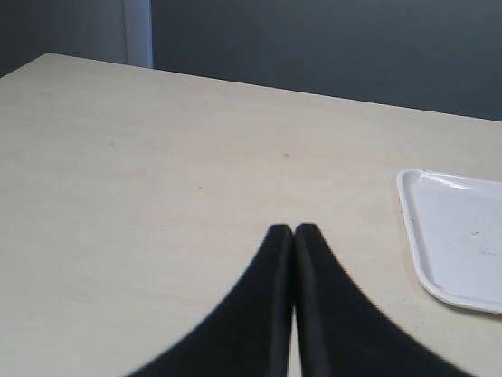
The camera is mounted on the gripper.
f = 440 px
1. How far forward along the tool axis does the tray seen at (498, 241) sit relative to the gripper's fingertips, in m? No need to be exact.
Approximately 0.28 metres.
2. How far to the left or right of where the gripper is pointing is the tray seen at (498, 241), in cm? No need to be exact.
It comes to 21 centimetres to the right.
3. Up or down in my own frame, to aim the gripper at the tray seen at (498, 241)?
Shift down.
